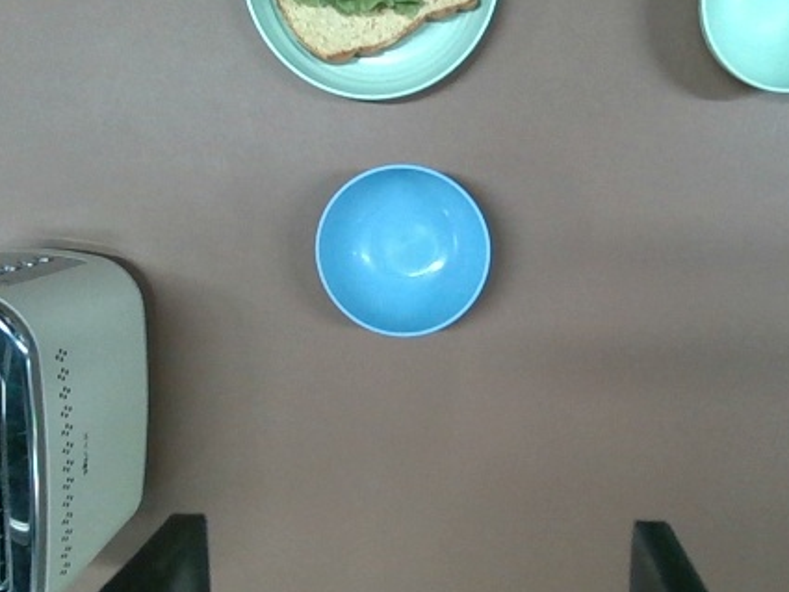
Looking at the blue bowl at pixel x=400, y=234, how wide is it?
13.6 centimeters

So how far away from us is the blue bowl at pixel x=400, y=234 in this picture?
59.8 centimeters

